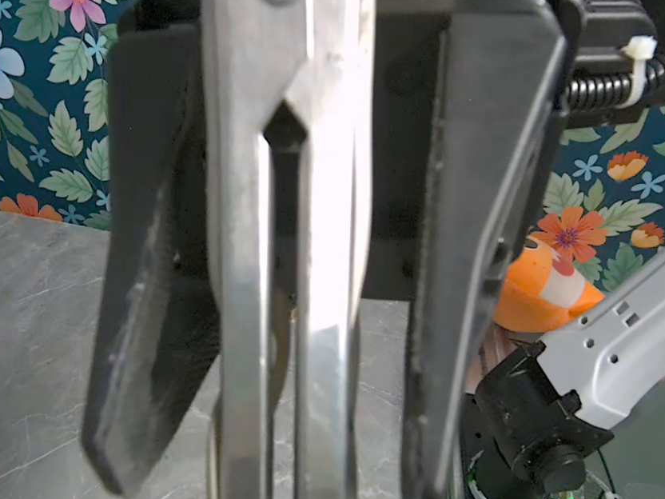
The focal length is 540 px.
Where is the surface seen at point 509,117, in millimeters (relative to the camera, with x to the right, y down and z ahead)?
(28, -20, 94)

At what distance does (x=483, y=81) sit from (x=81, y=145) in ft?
2.330

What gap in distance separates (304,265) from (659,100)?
0.206 meters

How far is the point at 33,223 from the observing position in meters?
0.680

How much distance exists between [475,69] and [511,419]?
0.378m

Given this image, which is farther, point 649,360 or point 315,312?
point 649,360

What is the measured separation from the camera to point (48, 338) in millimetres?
543

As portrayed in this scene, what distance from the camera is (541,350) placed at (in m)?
0.417

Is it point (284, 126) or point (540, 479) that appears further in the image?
point (540, 479)

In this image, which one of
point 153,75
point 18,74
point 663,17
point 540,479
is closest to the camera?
point 153,75

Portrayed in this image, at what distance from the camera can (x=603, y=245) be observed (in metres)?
0.700

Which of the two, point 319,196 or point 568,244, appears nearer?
point 319,196

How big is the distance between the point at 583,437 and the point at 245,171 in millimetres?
398

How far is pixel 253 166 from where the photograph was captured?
80mm

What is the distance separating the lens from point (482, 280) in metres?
0.081

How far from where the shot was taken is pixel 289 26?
0.080 metres

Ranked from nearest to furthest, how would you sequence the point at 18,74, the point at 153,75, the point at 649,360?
the point at 153,75, the point at 649,360, the point at 18,74

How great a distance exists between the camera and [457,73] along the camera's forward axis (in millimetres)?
100

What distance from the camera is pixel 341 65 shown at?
3.16 inches

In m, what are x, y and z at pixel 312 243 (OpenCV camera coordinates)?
(-0.004, -0.001, 0.080)

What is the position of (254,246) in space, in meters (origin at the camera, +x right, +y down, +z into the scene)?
(-0.012, 0.000, 0.081)

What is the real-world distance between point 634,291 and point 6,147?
74.4 cm

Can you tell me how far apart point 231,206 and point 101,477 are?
0.137ft
